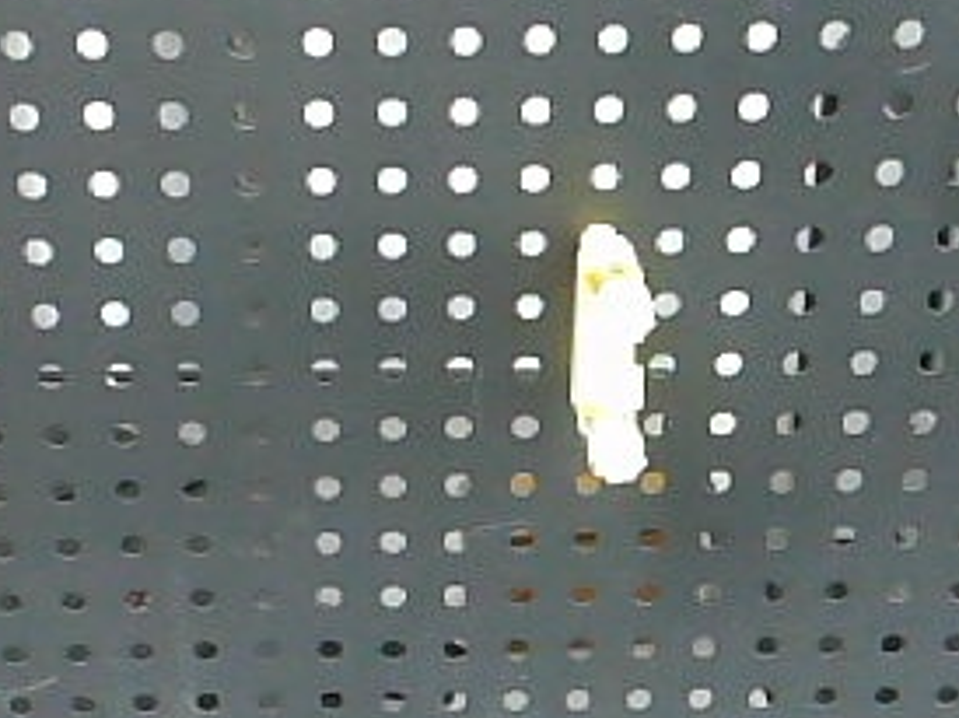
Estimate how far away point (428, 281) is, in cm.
39.3
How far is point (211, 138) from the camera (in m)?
0.38
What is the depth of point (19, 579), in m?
0.42
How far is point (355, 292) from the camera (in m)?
0.39
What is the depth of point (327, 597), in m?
0.43
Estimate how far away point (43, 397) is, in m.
0.40
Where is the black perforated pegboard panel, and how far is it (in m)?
(103, 373), 0.399 m
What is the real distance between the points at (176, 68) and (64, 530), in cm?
11.9
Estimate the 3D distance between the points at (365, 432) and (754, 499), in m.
0.10
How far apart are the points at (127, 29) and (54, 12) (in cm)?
1.6
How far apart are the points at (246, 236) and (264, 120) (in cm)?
2.7
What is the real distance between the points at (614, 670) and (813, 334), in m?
0.10
